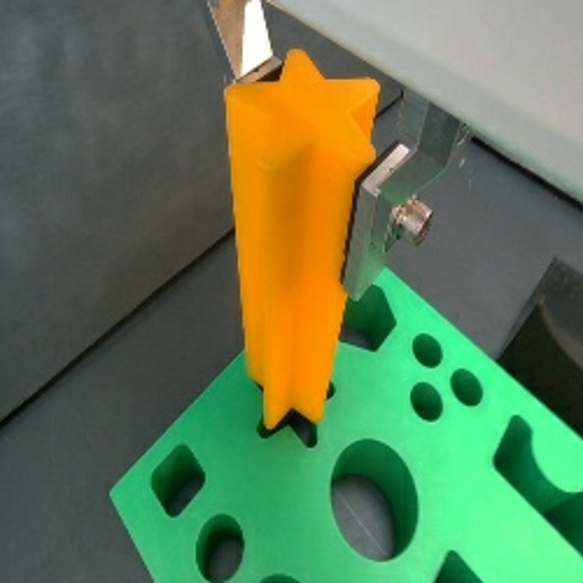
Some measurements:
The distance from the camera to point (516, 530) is 0.212 m.
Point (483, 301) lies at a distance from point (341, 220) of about 0.290 m.
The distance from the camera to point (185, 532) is 0.203 m.
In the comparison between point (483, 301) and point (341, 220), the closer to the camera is point (341, 220).
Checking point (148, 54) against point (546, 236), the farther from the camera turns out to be point (546, 236).
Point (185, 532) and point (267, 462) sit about 0.055 m from each other.
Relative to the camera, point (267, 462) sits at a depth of 0.224 m.
